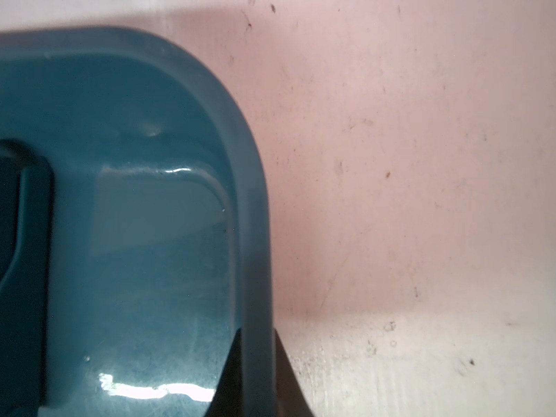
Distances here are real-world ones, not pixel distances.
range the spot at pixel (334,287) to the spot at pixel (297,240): 3.0 centimetres
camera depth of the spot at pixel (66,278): 12.3 centimetres
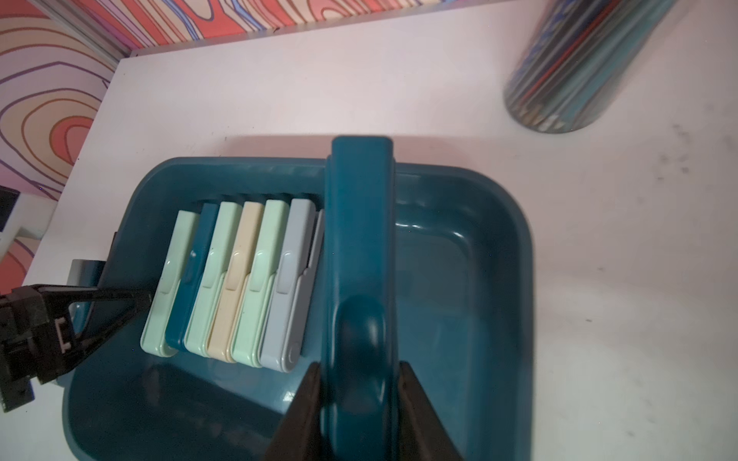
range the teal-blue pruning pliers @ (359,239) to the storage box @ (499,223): 13.6 centimetres
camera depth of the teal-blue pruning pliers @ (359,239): 8.2 centimetres
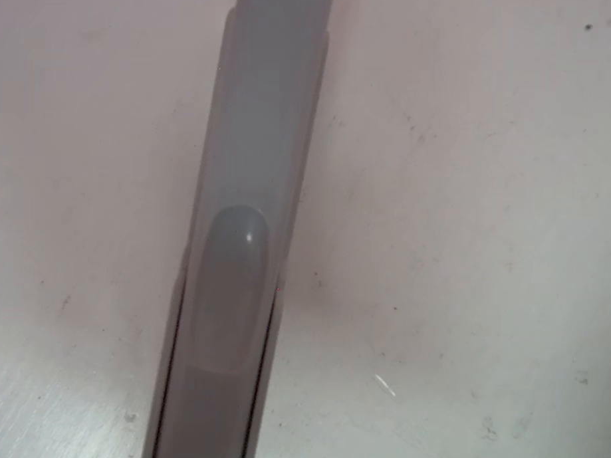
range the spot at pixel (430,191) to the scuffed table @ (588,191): 4.9 centimetres
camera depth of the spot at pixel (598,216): 14.8 centimetres
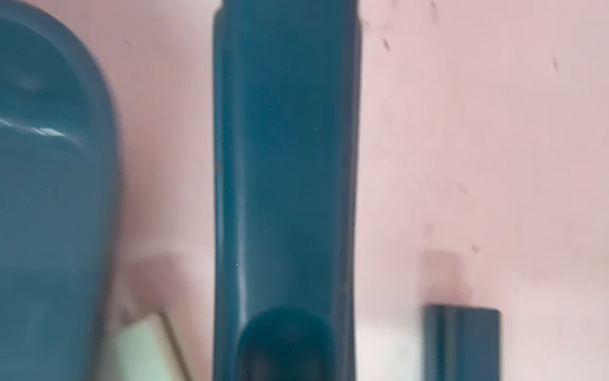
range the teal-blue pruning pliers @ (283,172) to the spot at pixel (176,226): 15.4 centimetres
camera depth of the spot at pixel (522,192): 23.7 centimetres
